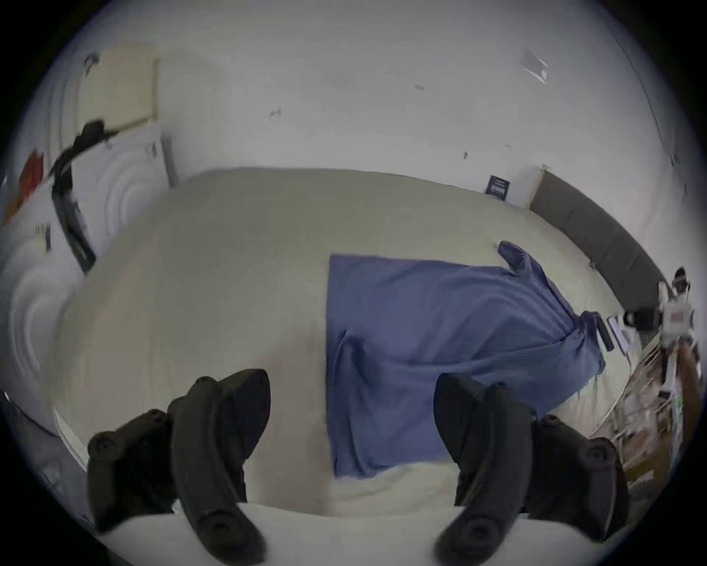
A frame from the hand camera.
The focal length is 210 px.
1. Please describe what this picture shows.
A wide-angle view shows a partly folded blue cloth on a large beige surface against a pale wall, with black gripper parts in the foreground.
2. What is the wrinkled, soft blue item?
It is a piece of cloth, possibly a garment.
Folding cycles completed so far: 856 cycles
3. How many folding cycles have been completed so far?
A total of 856 cycles have been completed so far.
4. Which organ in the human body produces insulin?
The pancreas
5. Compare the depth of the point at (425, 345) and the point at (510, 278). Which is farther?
the point at (510, 278)
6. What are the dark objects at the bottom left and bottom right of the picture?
Gripper fingers
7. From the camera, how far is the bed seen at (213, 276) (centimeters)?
~32.3 cm
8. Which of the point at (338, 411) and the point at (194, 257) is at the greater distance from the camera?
the point at (194, 257)
